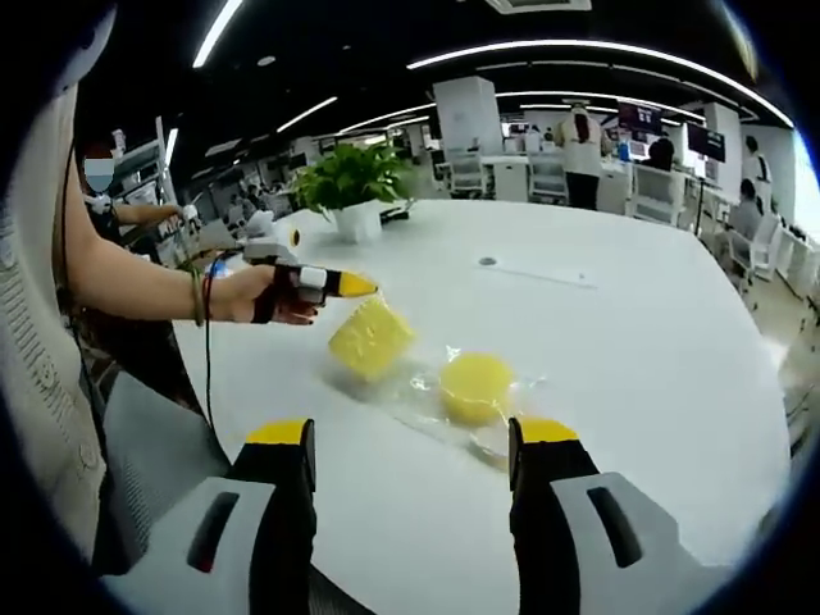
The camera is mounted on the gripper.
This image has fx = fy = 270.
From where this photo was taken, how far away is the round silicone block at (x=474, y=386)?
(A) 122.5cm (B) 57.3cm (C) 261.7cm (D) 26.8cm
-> D
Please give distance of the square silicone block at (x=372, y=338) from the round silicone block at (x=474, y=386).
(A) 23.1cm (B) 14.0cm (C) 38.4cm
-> B
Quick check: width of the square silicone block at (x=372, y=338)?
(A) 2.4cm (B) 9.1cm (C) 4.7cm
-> B
